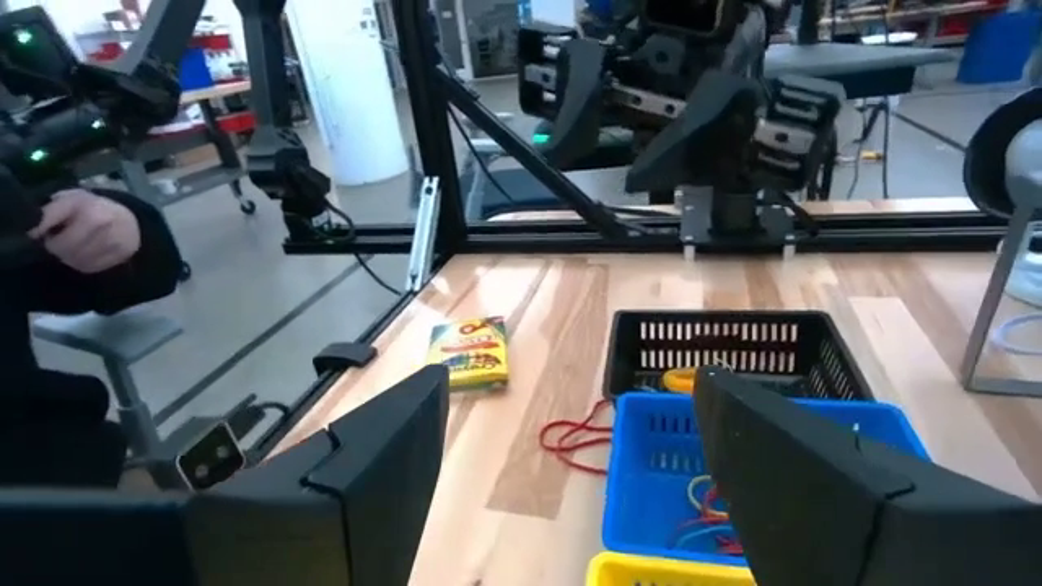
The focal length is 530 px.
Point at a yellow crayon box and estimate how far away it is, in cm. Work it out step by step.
Location: (468, 342)
Endpoints: (429, 353), (507, 353)
Size in pixels = 507 - 429 = 78 px
Actual size ≈ 7.3 cm
Depth = focal length × actual size / size in pixels = 530 × 7.3 / 78 = 49.6 cm
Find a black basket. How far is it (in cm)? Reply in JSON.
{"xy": [783, 347], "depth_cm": 40.5}
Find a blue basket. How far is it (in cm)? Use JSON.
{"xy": [656, 463], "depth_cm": 33.4}
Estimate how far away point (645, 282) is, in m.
0.585
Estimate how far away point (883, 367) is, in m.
0.409
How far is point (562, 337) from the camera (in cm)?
50.5
